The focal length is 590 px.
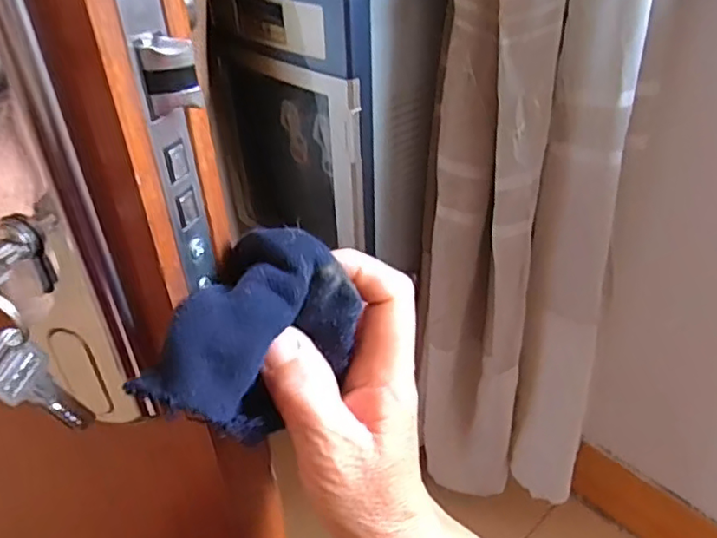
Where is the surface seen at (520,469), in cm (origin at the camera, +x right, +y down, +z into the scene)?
(26.7, 32.9, 93.3)

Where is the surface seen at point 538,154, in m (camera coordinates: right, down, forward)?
(0.228, -0.143, 0.725)

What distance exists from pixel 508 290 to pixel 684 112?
0.32 metres

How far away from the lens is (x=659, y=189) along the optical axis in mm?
805

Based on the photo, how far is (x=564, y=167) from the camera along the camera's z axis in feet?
2.34

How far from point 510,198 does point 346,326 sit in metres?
0.55

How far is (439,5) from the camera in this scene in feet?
2.49

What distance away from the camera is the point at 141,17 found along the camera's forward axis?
175 mm

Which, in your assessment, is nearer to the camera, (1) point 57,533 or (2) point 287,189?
(2) point 287,189

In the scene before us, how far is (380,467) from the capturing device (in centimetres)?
23.9

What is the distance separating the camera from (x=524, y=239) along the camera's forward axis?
0.78m

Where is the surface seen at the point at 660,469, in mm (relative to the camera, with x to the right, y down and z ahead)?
(533, 352, 983)

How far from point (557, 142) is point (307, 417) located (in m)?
0.60

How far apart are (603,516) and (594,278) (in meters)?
0.61

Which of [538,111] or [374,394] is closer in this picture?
[374,394]

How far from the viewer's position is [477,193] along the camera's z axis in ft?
2.57

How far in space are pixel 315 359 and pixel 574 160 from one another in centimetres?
56.2

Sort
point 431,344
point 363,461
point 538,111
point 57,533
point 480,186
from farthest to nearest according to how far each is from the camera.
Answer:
1. point 57,533
2. point 431,344
3. point 480,186
4. point 538,111
5. point 363,461

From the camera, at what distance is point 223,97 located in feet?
3.05

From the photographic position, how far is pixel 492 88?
711 mm

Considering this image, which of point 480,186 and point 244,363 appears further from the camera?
point 480,186

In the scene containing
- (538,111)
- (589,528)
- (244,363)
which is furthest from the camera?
(589,528)

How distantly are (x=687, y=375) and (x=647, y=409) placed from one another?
0.389 ft
